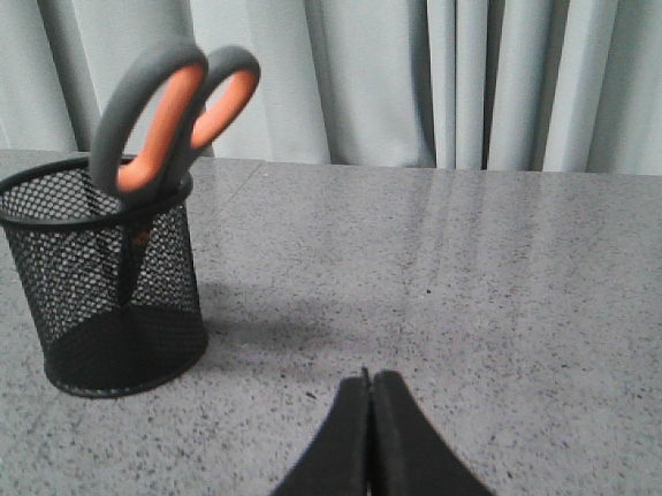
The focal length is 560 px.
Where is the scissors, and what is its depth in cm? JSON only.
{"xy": [180, 132], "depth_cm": 21.7}
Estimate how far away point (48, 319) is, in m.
0.258
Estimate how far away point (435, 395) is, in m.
0.280
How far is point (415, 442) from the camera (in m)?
0.085
